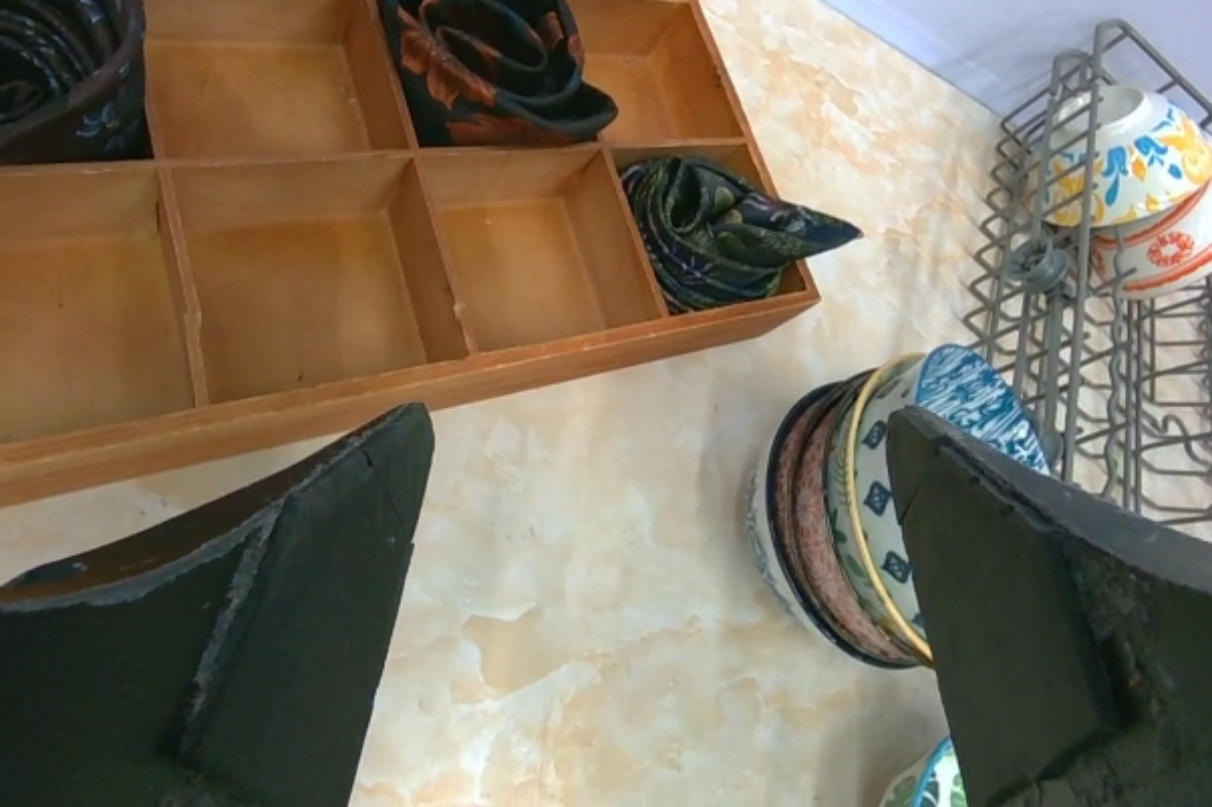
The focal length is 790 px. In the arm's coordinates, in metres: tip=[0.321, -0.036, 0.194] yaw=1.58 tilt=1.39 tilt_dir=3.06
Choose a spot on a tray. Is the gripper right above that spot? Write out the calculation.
Tray: pixel (292, 274)
Spot straight below the gripper: (433, 581)
Offset right in the picture ≈ -0.072 m
Offset up in the picture ≈ 0.105 m
Picture right, in the arm's axes = (cos(yaw), sin(yaw)) = (cos(1.58), sin(1.58)) = (-0.009, 1.000)
Picture up, in the arm's axes = (-sin(yaw), cos(yaw)) = (-1.000, -0.009)
Move = offset right · picture right + offset up · picture up = -0.072 · (-0.009, 1.000) + 0.105 · (-1.000, -0.009) = (-0.104, -0.073) m
Goal = tip + move = (0.321, -0.036) + (-0.104, -0.073) = (0.217, -0.109) m
Distance to move = √((-0.104)² + (-0.073)²) = 0.127 m
Lined up (within 0.02 m)? 0.127 ≥ 0.02, so no
